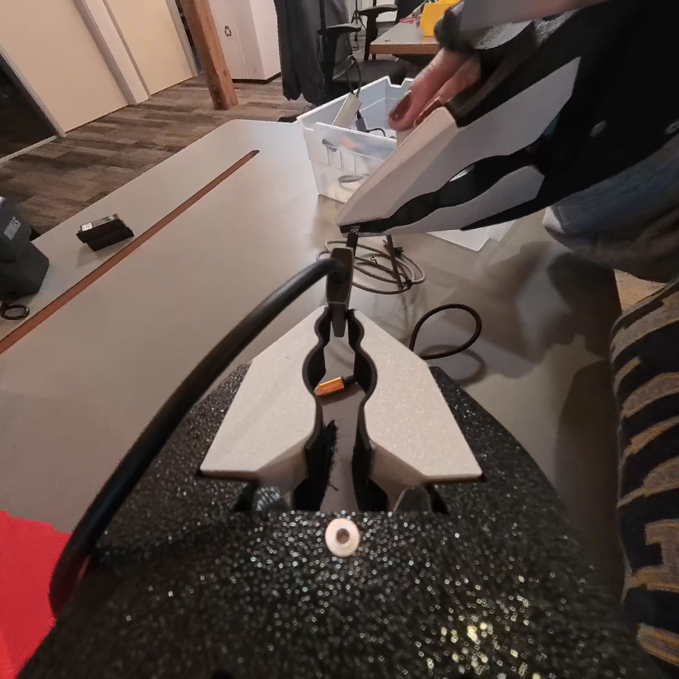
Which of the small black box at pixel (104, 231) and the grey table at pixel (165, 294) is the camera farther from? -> the small black box
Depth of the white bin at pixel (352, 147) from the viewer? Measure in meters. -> about 0.352 m
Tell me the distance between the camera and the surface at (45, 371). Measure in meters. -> about 0.283 m
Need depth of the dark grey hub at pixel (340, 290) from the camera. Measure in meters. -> about 0.111 m
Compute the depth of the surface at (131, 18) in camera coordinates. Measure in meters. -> about 3.141 m
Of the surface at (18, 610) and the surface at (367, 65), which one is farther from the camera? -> the surface at (367, 65)
